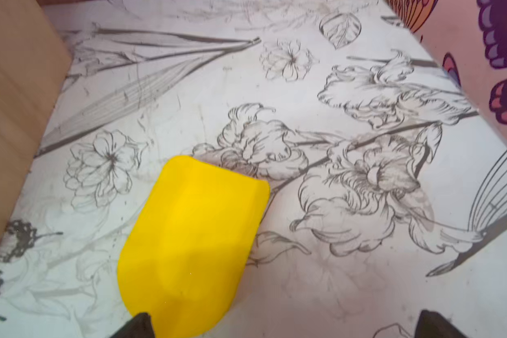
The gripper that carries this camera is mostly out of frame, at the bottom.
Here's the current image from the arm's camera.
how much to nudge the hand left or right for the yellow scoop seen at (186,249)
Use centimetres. It comes to 5.8 centimeters left.
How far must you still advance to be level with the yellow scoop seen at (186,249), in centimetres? Around 5.7 centimeters forward.
